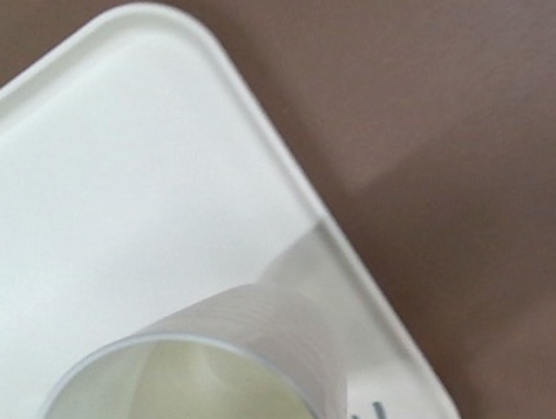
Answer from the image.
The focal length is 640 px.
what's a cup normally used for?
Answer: A cup is normally used for holding a drink.
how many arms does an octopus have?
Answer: An octopus has eight arms.
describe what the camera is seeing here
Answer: The view looks down at a white tray with a rounded corner on a plain brown surface, with a translucent cup partly cut off at the bottom and a shadow falling across the right side.
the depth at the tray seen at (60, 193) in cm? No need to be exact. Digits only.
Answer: 27
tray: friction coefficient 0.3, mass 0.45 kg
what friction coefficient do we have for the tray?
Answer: The tray's friction coefficient is 0.3.
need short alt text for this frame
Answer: A translucent cup near the corner of a white tray on a brown surface.
